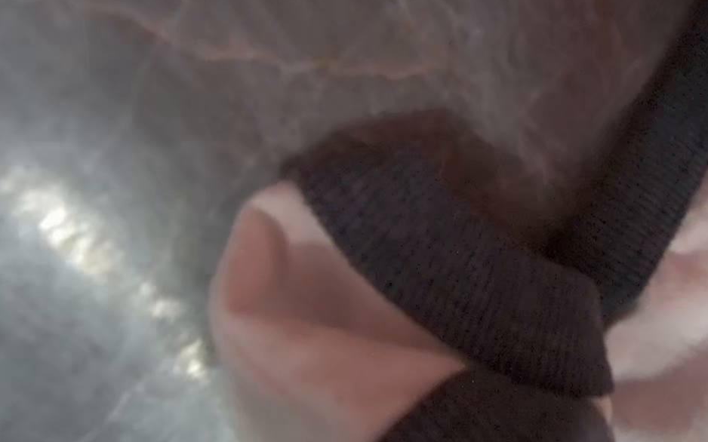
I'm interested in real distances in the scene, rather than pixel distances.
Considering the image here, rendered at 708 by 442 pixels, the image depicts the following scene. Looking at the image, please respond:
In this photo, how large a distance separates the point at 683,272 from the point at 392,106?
63mm

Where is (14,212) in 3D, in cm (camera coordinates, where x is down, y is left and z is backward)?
(-0.2, 4.5, -8.6)

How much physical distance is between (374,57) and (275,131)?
18mm

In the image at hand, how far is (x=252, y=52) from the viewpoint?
7.8cm

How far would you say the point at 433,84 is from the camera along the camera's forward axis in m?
0.080

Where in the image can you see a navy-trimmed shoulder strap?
(476, 295)

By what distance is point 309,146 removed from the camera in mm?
83

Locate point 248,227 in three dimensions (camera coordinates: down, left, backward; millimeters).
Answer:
(1, 15, -85)

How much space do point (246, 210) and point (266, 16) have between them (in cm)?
2.7

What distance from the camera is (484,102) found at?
0.265ft

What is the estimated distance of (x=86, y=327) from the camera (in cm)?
9.3

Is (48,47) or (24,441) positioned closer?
(48,47)

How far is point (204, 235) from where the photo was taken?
8.8 centimetres

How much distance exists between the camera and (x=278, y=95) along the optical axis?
8.0 centimetres

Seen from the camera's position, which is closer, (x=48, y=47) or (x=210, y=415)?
(x=48, y=47)

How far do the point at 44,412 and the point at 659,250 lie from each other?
10.4cm

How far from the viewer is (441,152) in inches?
3.28
